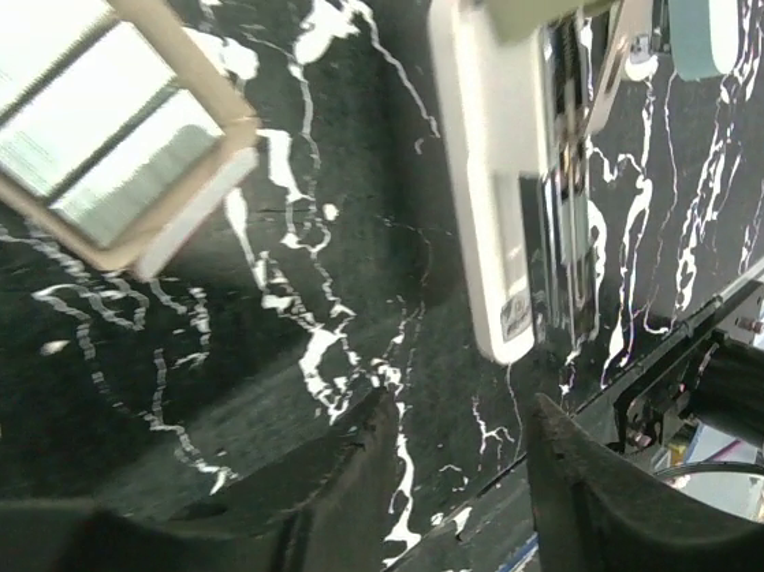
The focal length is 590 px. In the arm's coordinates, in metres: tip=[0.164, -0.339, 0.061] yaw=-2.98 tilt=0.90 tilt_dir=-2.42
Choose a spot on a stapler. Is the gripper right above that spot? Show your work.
Stapler: pixel (524, 96)
Where the gripper would land: (342, 343)
Error right in the image ~ 0.021 m
Error up in the image ~ 0.072 m
Image right, in the arm's axes = (cos(yaw), sin(yaw)) = (cos(-2.98), sin(-2.98)) = (-0.987, -0.161)
Image up, in the arm's axes = (-sin(yaw), cos(yaw)) = (0.161, -0.987)
Move = error right * image right + error up * image up = 0.021 * (-0.987, -0.161) + 0.072 * (0.161, -0.987) = (-0.009, -0.074) m
New position = tip + move = (0.164, -0.339) + (-0.009, -0.074) = (0.155, -0.413) m
Length of the move = sqrt((-0.009)**2 + (-0.074)**2) = 0.075 m
Lined up (within 0.02 m)? 0.075 >= 0.02, so no
